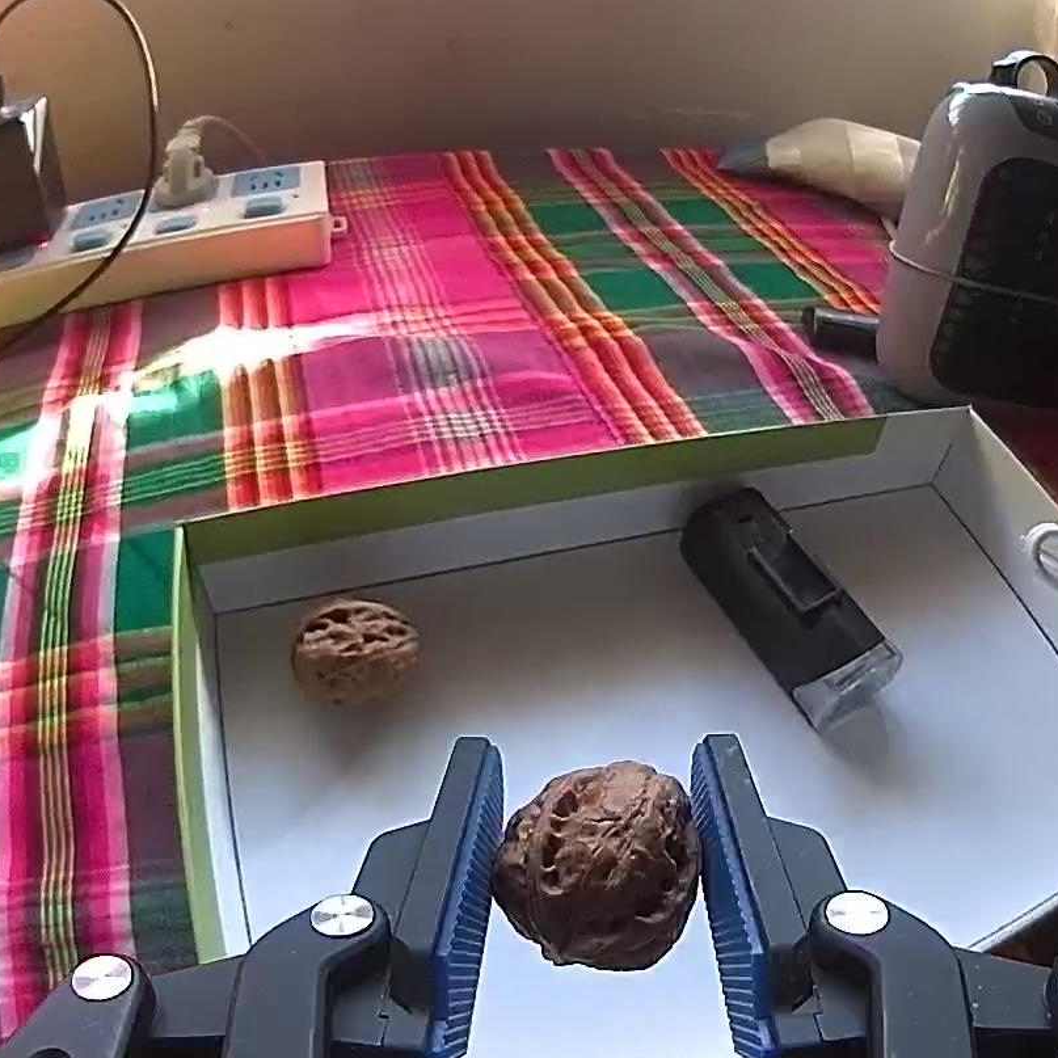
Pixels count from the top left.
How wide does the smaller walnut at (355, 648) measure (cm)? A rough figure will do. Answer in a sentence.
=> To fit around the smaller walnut at (355, 648), the fingers should spread 3 centimetres.
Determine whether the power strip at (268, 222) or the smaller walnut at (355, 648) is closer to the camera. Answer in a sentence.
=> Between the power strip at (268, 222) and the smaller walnut at (355, 648), the one closer to the camera is the smaller walnut.
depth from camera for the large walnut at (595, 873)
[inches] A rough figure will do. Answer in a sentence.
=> In camera coordinates, the large walnut at (595, 873) has a depth of 4 inches.
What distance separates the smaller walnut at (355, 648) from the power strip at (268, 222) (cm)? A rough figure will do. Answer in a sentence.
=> A string stretched from the smaller walnut at (355, 648) to the power strip at (268, 222) would measure 23 centimetres.
